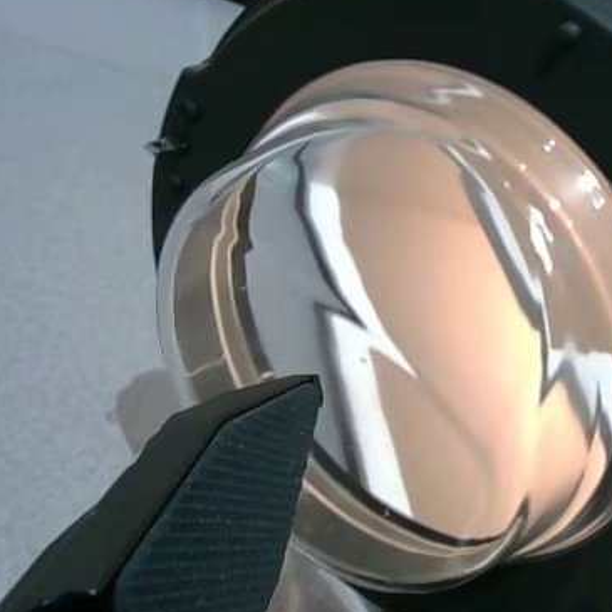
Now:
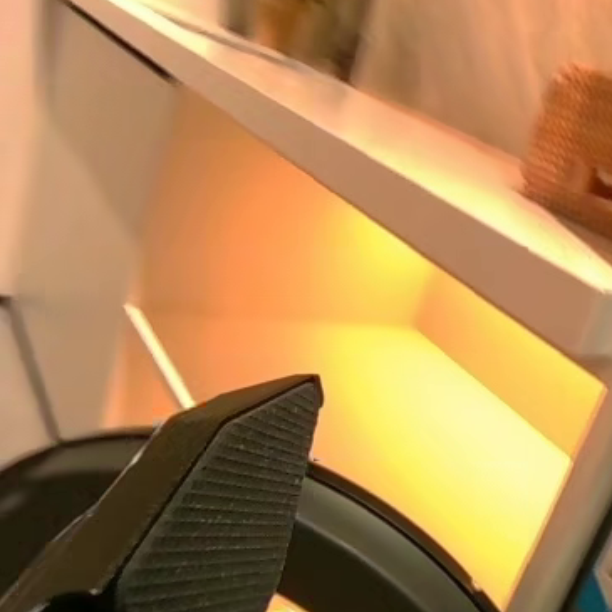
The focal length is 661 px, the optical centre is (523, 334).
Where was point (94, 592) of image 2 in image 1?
on the gripper
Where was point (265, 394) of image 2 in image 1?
on the gripper
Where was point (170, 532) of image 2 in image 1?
on the gripper
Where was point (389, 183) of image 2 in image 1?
out of view
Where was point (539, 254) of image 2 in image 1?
out of view
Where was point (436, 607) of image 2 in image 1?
out of view
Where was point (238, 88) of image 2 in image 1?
out of view
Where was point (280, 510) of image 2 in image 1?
on the gripper
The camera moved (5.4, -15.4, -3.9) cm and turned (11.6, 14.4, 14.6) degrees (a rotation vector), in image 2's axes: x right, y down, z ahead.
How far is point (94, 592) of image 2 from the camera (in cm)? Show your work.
In image 1: it moves with the camera, so can't triangulate
Depth by eye ≈ 5.8 cm
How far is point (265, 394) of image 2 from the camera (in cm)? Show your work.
In image 1: it moves with the camera, so can't triangulate
Depth by eye ≈ 9.3 cm
